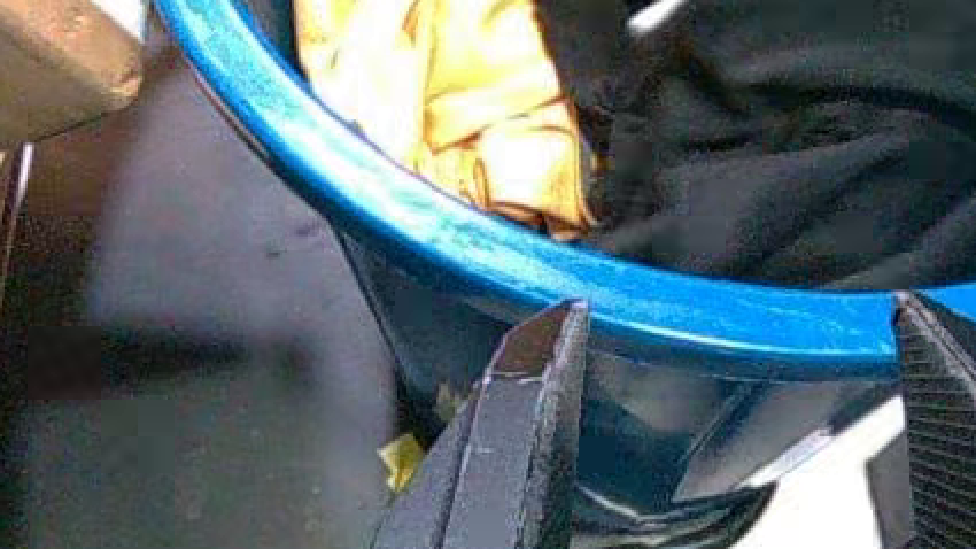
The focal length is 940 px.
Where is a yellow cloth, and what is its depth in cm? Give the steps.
Location: (419, 37)
Opposite edges: (297, 34), (535, 22)
Span in the image = sqrt((535 - 297)^2 + (34 - 22)^2) = 238 px
Actual span ≈ 7.4 cm
Depth = focal length * actual span / span in the image = 940 * 7.4 / 238 = 29.2 cm
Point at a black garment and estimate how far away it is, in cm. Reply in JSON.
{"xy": [827, 122], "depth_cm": 26.1}
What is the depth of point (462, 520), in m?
0.074
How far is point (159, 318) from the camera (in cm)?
45.9
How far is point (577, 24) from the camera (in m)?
0.307
